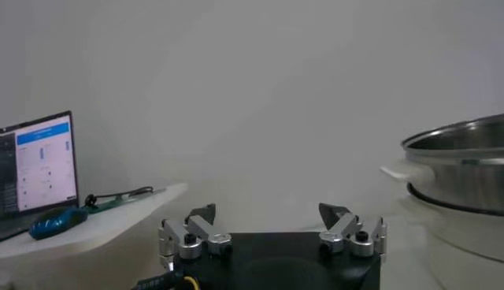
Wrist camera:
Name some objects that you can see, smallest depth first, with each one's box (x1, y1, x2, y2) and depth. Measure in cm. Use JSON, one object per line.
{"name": "stainless steel pot", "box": [381, 114, 504, 216], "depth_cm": 29.0}
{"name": "white rice cooker", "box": [381, 115, 504, 290], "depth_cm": 30.0}
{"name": "blue computer mouse", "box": [28, 206, 88, 240], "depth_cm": 41.7}
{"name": "black cable", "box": [84, 186, 154, 208], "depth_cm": 55.6}
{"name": "laptop", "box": [0, 111, 79, 240], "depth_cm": 67.6}

